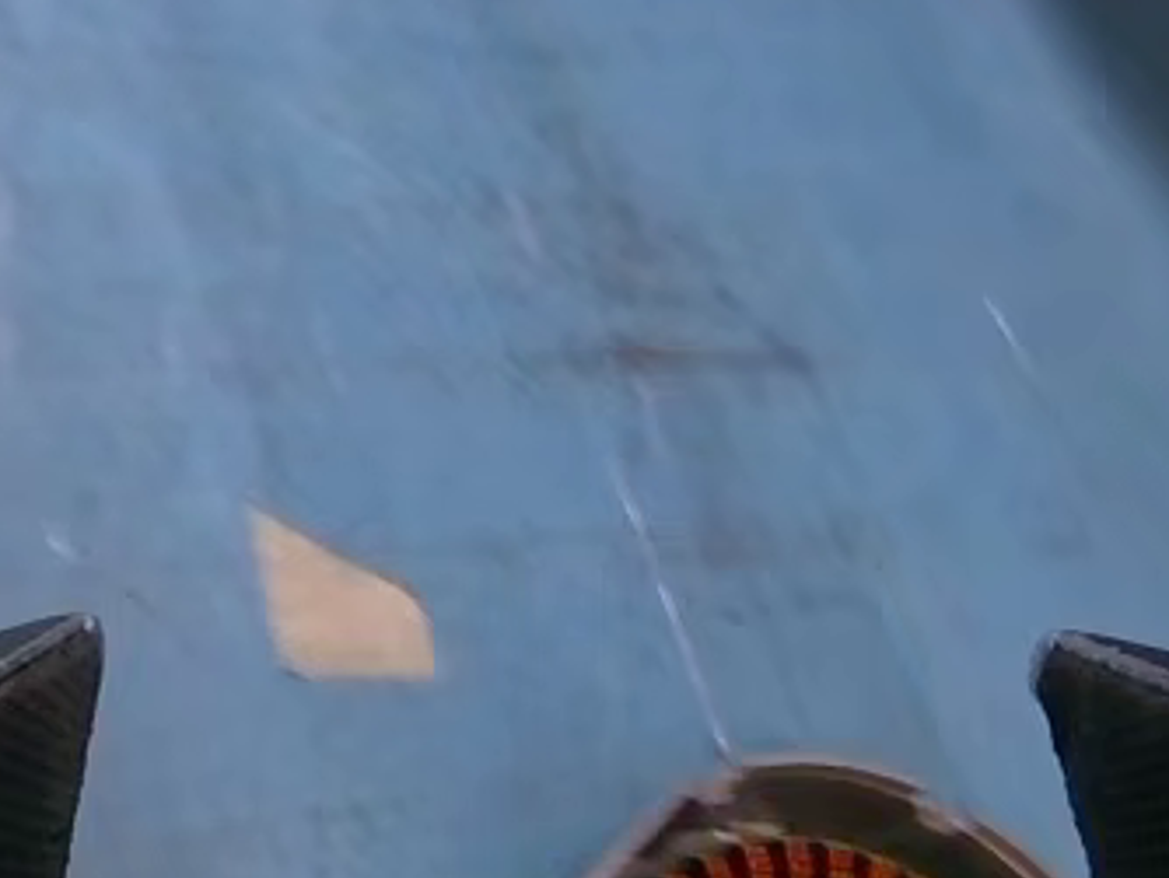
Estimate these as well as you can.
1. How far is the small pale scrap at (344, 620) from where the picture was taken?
around 20.4 cm
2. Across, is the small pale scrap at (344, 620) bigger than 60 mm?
no
